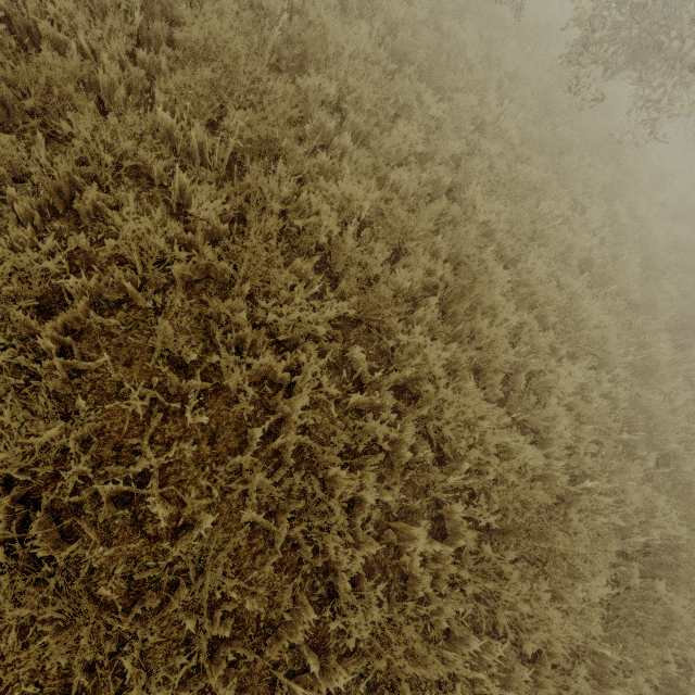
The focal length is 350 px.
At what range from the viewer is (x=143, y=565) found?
232cm

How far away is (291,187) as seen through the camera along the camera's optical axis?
374 cm

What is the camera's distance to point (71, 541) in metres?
2.21

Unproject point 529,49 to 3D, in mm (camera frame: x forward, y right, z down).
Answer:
(8711, 4560, -7472)

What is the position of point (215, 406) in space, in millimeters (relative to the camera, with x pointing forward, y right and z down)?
(2871, -1090, 489)

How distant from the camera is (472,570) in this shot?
3377 mm

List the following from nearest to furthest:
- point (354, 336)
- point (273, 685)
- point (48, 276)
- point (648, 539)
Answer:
point (273, 685) < point (48, 276) < point (354, 336) < point (648, 539)

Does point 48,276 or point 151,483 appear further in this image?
point 48,276

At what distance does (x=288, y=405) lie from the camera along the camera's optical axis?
284cm

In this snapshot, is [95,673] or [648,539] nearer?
[95,673]

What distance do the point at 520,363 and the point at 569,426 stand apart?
0.99 metres

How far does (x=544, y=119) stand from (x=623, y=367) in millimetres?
6023

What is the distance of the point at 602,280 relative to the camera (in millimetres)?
6270

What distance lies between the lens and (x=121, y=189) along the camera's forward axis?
299 cm

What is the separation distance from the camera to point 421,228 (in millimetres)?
4438

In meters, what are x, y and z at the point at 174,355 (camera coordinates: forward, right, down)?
(2.87, -1.43, 0.07)

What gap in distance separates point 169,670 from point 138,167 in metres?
4.03

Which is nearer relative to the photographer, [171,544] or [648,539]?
[171,544]

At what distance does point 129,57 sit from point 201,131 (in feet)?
4.67

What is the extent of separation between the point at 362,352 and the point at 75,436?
2.47m

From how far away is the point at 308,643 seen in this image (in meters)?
2.57

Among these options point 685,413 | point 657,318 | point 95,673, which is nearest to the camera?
point 95,673

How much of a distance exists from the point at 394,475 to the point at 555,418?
236cm
